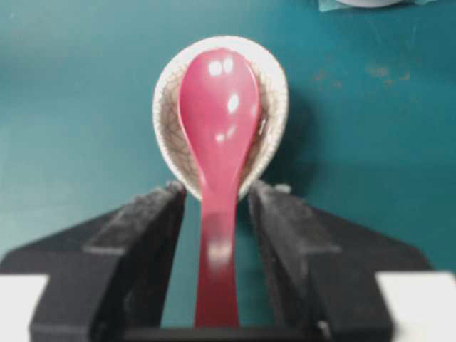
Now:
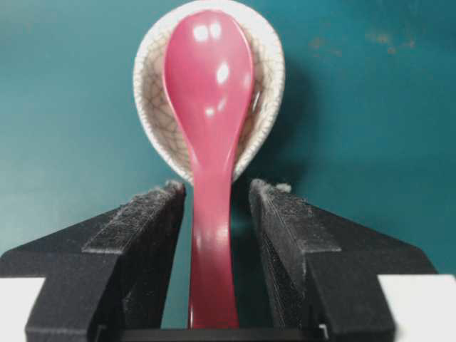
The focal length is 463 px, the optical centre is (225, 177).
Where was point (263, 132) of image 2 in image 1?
[268, 156]
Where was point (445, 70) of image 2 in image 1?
[437, 101]
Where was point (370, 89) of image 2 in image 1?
[368, 118]
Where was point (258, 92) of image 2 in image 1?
[264, 120]
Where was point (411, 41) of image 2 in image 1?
[406, 75]
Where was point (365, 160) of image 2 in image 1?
[361, 183]
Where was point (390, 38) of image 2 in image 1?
[387, 71]
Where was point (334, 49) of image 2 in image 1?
[335, 81]
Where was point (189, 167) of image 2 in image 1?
[200, 186]
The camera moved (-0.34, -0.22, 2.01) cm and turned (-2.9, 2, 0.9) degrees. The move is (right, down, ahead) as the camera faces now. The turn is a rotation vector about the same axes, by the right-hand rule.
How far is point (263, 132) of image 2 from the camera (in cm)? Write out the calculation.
Same point in image 1: (268, 156)
Lens distortion: small
With the camera's turn undone = (268, 156) rotated by (2.9, -2, -0.9) degrees = (251, 132)
Parallax in x = 251 - 263 = -12 px
Pixels from centre = 251 - 225 = 26 px
Depth = (focal length * move right - pixels from centre * move ahead) / parallax = (463 * (-0.34) - 26 * 2.01) / (-12) = (-157.42 - 52.26) / (-12) = -209.68 / (-12) = 17.5 cm
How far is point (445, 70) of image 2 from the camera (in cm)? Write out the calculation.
Same point in image 1: (437, 101)
Lens distortion: small
With the camera's turn undone = (437, 101) rotated by (2.9, -2, -0.9) degrees = (418, 75)
Parallax in x = 418 - 445 = -27 px
Pixels from centre = 418 - 225 = 193 px
Depth = (focal length * move right - pixels from centre * move ahead) / parallax = (463 * (-0.34) - 193 * 2.01) / (-27) = (-157.42 - 387.93) / (-27) = -545.35 / (-27) = 20.2 cm
